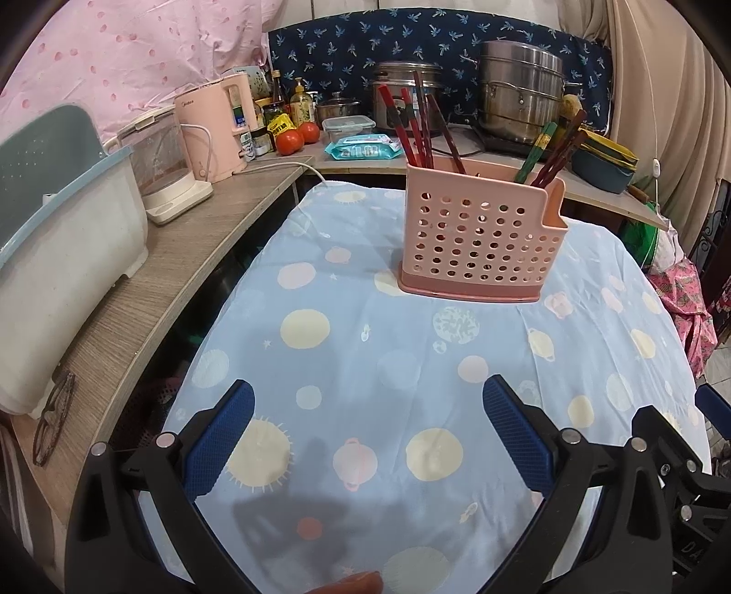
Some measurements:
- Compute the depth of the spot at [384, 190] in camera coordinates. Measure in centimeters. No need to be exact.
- Close to 52 centimeters.
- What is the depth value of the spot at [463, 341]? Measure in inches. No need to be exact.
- 11 inches.
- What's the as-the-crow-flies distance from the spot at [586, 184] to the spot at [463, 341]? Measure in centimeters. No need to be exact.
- That's roughly 72 centimeters.
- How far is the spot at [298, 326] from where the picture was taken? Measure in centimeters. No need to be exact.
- Around 29 centimeters.
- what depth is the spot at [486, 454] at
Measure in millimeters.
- Looks like 190 millimeters.
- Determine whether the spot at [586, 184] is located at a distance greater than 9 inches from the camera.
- Yes.
